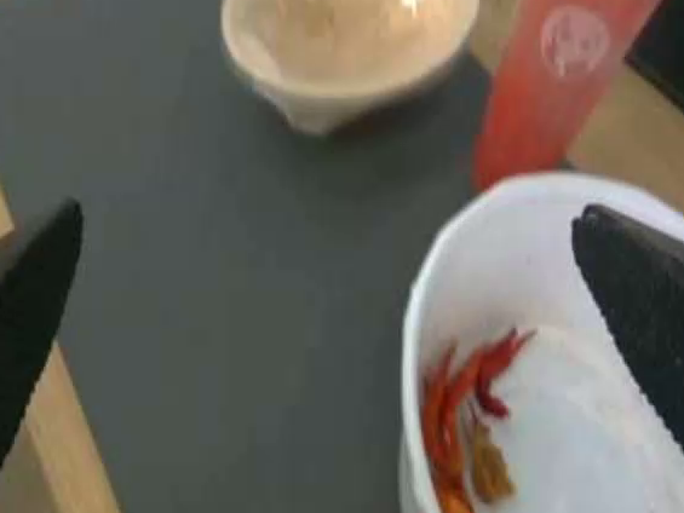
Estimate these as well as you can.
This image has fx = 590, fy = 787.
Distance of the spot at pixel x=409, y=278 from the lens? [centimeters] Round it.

about 41 cm

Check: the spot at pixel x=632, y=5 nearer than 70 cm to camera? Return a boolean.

true

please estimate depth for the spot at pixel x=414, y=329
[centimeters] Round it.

about 29 cm

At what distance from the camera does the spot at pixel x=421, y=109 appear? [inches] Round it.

about 19 in

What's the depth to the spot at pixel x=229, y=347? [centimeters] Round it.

about 36 cm

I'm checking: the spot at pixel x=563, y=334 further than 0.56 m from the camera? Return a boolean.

false

